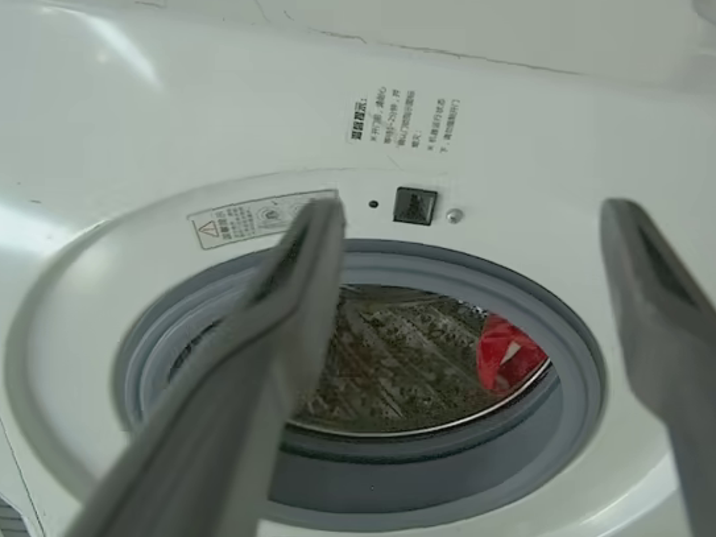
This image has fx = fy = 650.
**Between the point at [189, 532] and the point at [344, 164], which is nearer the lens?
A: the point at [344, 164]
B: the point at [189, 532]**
B: the point at [189, 532]

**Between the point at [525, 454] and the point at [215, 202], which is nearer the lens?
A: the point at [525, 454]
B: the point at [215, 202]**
B: the point at [215, 202]

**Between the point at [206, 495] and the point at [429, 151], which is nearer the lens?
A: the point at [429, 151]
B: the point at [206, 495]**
B: the point at [206, 495]

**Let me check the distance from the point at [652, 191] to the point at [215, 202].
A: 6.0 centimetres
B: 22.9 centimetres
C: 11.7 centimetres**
B: 22.9 centimetres

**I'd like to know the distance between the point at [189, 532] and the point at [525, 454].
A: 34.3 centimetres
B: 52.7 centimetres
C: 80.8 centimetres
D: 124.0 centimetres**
B: 52.7 centimetres

